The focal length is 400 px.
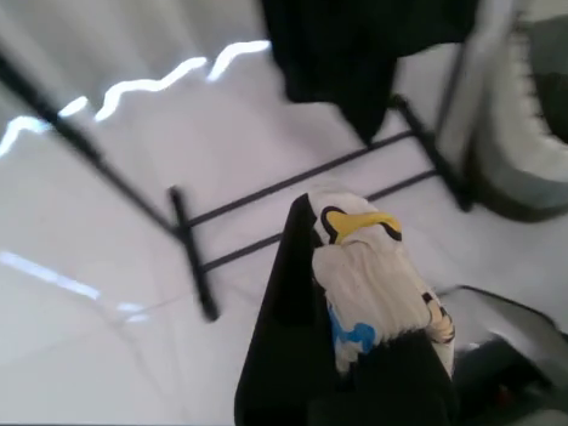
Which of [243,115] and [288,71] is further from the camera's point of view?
[243,115]

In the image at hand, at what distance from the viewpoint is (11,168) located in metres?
1.234

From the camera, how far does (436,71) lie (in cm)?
120.2

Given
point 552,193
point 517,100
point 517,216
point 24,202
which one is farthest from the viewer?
point 24,202

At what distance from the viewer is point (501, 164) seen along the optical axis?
78.9 cm

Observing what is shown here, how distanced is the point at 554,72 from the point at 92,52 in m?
1.209

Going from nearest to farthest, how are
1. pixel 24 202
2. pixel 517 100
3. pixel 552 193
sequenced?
pixel 517 100, pixel 552 193, pixel 24 202

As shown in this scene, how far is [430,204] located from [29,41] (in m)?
1.104

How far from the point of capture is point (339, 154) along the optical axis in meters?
1.142

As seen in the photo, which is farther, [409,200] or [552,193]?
[409,200]

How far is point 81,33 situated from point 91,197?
1.487 ft

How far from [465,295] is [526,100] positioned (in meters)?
0.343

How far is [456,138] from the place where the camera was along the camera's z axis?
3.552 ft

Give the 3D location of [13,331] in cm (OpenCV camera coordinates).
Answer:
(-72.1, 31.8, 104.6)

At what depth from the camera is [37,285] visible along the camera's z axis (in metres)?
1.092

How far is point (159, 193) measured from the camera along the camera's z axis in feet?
3.825

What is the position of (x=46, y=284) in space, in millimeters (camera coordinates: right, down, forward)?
(-659, 199, 1091)

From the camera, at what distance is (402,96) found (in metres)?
1.172

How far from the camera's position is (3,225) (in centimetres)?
117.5

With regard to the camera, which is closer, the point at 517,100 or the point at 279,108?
the point at 517,100

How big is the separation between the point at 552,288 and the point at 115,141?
1.288 metres

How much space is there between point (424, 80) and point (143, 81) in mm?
855

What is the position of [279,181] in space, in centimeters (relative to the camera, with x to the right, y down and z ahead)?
(-1.1, -9.0, 113.6)
